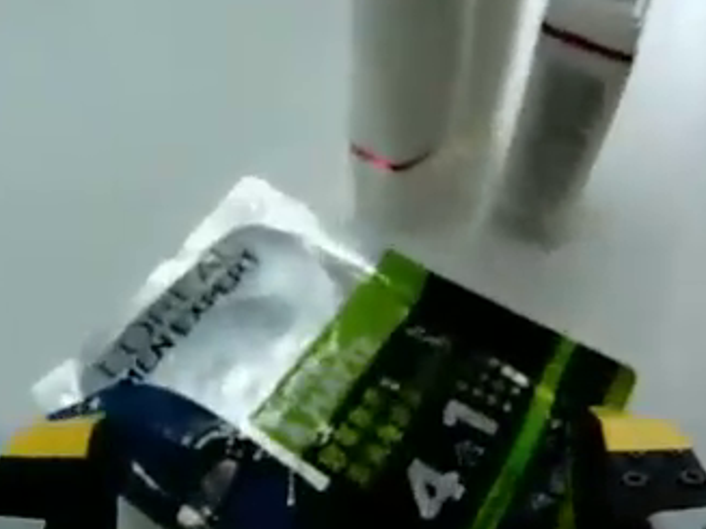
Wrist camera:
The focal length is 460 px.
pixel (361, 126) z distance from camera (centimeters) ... 12.9
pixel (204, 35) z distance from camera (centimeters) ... 26.3
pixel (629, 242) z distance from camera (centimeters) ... 16.2
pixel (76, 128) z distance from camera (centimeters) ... 20.5
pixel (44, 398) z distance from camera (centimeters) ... 12.0
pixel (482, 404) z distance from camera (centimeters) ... 12.1
